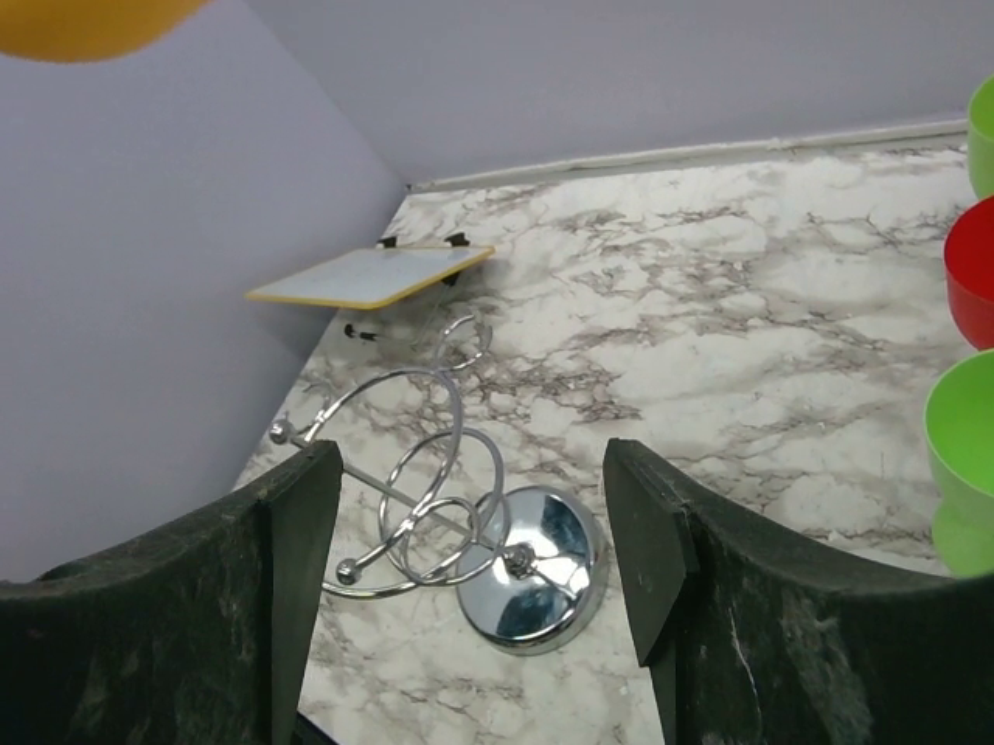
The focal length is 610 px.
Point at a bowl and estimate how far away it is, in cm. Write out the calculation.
Location: (971, 236)
Endpoints: (969, 208), (969, 342)
Apparent size = 342 - 208 = 134 px
Real size ≈ 7.7 cm
Depth = focal length * real size / apparent size = 610 * 7.7 / 134 = 35.1 cm
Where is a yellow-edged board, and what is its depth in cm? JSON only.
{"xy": [367, 278], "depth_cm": 75.7}
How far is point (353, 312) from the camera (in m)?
0.92
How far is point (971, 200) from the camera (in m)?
0.52
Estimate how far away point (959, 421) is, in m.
0.31
